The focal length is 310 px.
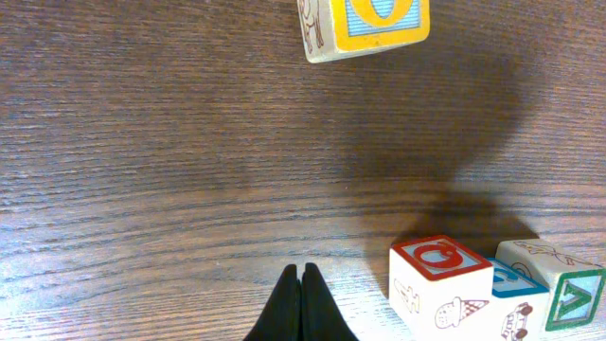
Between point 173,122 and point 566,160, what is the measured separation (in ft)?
0.620

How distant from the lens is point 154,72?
0.330ft

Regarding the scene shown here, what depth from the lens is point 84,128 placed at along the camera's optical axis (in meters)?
0.099

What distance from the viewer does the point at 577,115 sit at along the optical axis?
0.153m

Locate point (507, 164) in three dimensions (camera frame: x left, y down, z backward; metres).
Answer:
(-0.098, -0.003, -0.148)

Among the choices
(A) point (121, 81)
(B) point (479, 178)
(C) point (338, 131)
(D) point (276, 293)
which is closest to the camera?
(D) point (276, 293)

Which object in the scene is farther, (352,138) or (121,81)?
(352,138)

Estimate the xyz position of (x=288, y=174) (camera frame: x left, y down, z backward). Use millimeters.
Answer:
(6, 1, -120)

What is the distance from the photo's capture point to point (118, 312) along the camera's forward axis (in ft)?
0.376

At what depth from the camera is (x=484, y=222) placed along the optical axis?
15.2cm

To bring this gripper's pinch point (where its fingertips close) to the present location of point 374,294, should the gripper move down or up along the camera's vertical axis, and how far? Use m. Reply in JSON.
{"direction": "down", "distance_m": 0.024}

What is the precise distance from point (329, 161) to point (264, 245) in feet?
0.140

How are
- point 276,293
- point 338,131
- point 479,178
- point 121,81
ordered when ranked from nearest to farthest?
1. point 276,293
2. point 121,81
3. point 338,131
4. point 479,178

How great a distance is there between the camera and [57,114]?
0.096 metres

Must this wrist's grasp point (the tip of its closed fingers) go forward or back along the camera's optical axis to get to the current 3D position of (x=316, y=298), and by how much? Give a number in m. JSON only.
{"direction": "back", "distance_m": 0.024}

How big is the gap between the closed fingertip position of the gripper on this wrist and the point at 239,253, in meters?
0.036

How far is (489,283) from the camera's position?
12.0cm

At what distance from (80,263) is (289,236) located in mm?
76

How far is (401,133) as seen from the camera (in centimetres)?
12.9

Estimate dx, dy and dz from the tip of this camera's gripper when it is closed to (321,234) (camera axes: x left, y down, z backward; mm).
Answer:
(-8, -7, -34)

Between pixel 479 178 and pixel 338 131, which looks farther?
pixel 479 178

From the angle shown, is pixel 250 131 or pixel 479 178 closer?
pixel 250 131

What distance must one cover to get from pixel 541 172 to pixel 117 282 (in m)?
0.198

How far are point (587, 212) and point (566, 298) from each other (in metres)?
0.066

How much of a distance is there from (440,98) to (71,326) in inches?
6.66

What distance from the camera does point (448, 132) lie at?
0.135 meters

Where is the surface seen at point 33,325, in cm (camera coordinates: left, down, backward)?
(9.6, 5.5, -10.8)
